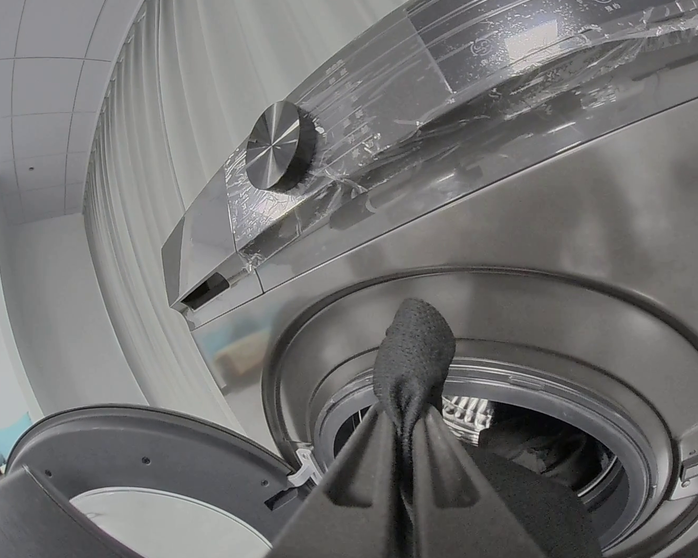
Question: How far away does the surface at x=394, y=390 sit from the point where this was shot? Report lengths in millimetres. A rough figure will do.
Answer: 76mm

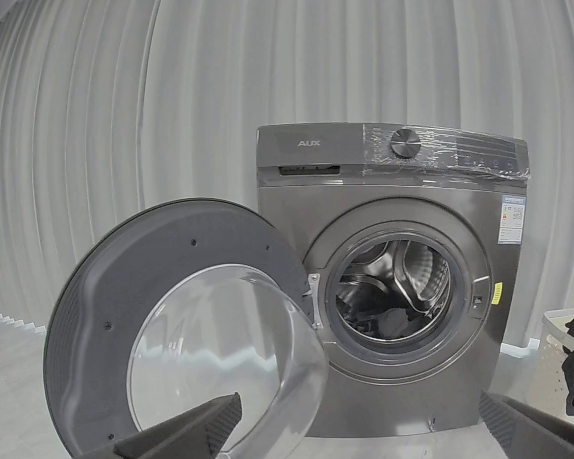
Question: How far away does the surface at x=224, y=53 sit from the point where this was shot? Report lengths in millimetres. A rough figure will do.
Answer: 909mm

